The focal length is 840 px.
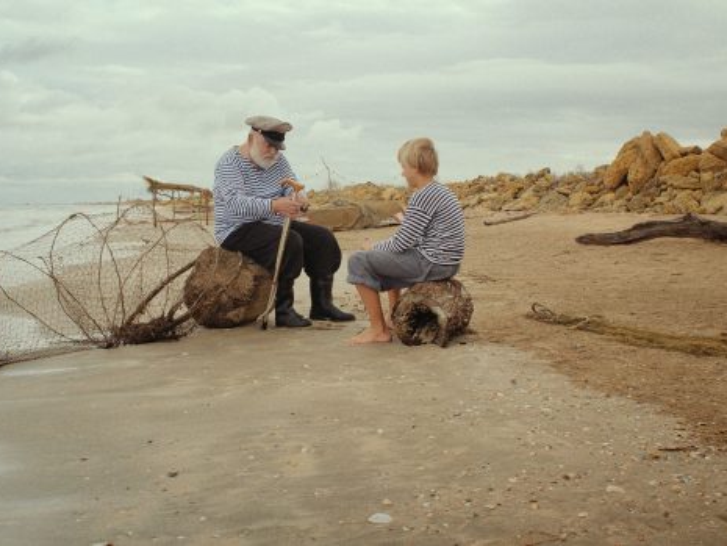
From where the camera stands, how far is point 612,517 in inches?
108

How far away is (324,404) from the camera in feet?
13.5

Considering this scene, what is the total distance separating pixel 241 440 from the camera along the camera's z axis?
11.8ft

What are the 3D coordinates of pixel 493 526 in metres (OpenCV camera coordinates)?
(0.41, 0.80, 2.69)

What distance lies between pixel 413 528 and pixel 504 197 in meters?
19.7

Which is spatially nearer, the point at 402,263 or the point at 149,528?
the point at 149,528

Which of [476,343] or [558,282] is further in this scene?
[558,282]

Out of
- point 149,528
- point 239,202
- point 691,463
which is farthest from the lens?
point 239,202

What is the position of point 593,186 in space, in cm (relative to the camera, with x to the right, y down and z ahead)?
(495, -186, 1846)

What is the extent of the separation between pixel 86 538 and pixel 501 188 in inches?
865

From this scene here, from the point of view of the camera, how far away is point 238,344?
6019 millimetres

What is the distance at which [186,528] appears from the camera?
2712mm

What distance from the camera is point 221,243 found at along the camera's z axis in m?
6.72

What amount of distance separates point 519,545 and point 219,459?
52.3 inches

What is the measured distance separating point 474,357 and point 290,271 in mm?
2030

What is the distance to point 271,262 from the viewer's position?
21.9 feet

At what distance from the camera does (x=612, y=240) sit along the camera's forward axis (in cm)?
1131

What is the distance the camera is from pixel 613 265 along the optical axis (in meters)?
9.99

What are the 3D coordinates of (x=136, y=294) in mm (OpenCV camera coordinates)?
(-1832, 177, 6745)

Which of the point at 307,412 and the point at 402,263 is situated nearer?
the point at 307,412

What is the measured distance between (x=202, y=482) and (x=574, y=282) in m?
6.52

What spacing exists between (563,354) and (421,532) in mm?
2759

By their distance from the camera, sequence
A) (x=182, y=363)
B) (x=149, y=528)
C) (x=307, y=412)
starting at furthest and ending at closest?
(x=182, y=363)
(x=307, y=412)
(x=149, y=528)
